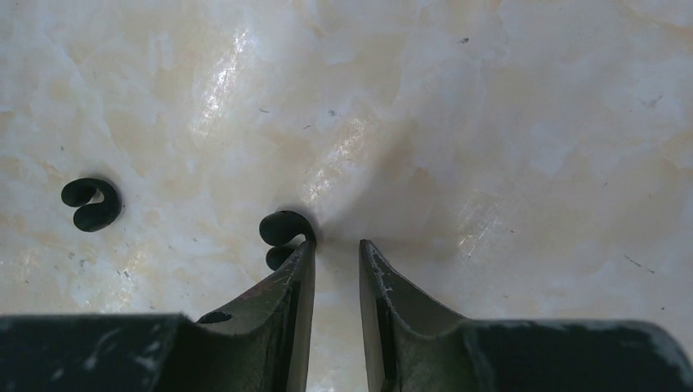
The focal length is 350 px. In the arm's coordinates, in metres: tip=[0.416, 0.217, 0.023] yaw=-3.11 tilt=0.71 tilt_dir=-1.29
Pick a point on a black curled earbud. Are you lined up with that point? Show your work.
Black curled earbud: pixel (95, 216)
Where the gripper would land, going straight down: (340, 243)
Error right in the image ≈ -0.118 m
Error up in the image ≈ 0.008 m
Image right, in the arm's axes = (cos(yaw), sin(yaw)) = (cos(-3.11), sin(-3.11)) = (-1.000, -0.032)
Image up, in the arm's axes = (-sin(yaw), cos(yaw)) = (0.032, -1.000)
Move = error right × image right + error up × image up = -0.118 × (-1.000, -0.032) + 0.008 × (0.032, -1.000) = (0.118, -0.004) m
Target = tip + move = (0.416, 0.217) + (0.118, -0.004) = (0.534, 0.213) m
Length of the move = √(0.118² + (-0.004)²) = 0.118 m
Lined up (within 0.02 m)? 0.118 ≥ 0.02, so no
